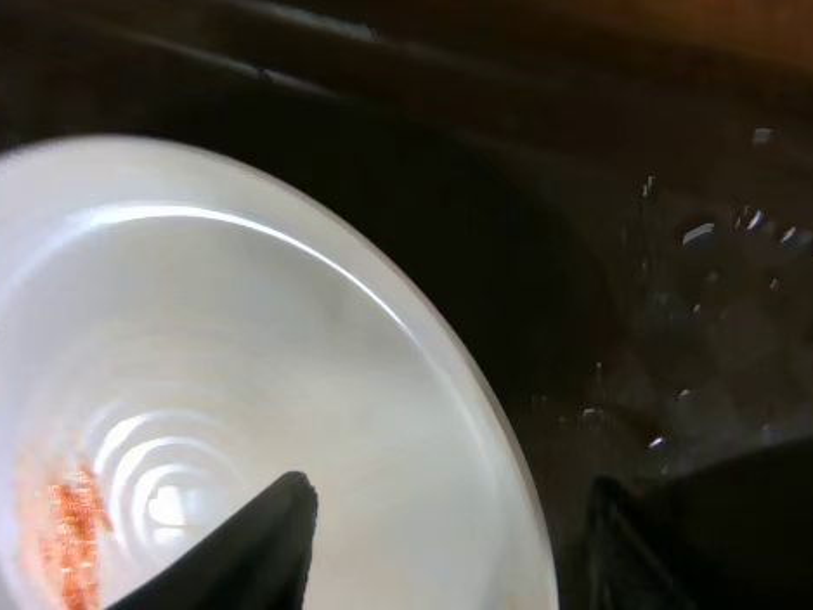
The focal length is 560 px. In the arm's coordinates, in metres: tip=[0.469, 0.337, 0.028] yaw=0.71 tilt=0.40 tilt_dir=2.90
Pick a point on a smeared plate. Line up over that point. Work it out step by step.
Smeared plate: pixel (243, 333)
Where the gripper would land: (478, 441)
Error right in the picture: about -0.057 m
Error up in the picture: about 0.021 m
Picture right, in the arm's axes = (cos(yaw), sin(yaw)) = (cos(0.71), sin(0.71)) = (0.758, 0.652)
Picture up, in the arm's axes = (-sin(yaw), cos(yaw)) = (-0.652, 0.758)
Move = error right * picture right + error up * picture up = -0.057 * (0.758, 0.652) + 0.021 * (-0.652, 0.758) = (-0.057, -0.021) m
Target = tip + move = (0.469, 0.337) + (-0.057, -0.021) = (0.412, 0.316) m
Length of the move = sqrt((-0.057)^2 + (-0.021)^2) = 0.061 m
Lined up already (within 0.02 m)? 0.061 >= 0.02, so no
